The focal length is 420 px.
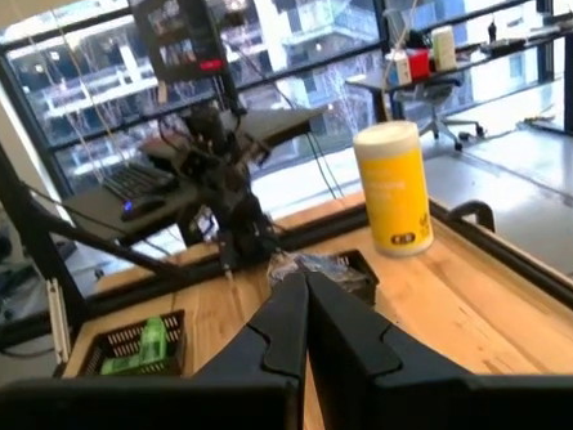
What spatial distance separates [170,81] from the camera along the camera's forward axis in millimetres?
1486

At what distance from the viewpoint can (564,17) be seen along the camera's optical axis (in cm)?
254.9

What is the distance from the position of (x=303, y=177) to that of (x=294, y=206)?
581 mm

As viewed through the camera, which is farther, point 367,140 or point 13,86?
point 13,86

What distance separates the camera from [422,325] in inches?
22.71

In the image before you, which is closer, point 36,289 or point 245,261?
point 245,261

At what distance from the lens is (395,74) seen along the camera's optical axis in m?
2.34

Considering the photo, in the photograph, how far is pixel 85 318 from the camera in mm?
811

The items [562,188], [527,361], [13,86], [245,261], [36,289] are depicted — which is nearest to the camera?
[527,361]

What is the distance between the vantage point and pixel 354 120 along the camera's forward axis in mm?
3861

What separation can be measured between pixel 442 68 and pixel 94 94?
9.250 ft

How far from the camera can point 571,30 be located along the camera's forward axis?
7.949ft

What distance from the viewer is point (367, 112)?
12.613ft

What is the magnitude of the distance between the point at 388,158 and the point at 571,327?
32.6 centimetres

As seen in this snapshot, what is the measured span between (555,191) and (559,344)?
2332 mm

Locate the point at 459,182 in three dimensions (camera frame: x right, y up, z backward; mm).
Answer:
(1175, 224, -2888)

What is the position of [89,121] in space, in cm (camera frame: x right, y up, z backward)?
(-174.8, 82.8, -362.1)

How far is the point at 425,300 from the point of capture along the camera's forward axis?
621 millimetres

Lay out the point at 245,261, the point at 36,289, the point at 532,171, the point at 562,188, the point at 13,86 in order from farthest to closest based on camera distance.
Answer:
the point at 13,86
the point at 36,289
the point at 532,171
the point at 562,188
the point at 245,261

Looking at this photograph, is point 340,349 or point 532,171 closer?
point 340,349

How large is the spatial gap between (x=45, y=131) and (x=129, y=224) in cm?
312.6

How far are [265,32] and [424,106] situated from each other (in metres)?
1.51

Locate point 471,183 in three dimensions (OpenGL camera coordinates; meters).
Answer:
(1.231, 0.210, -2.816)
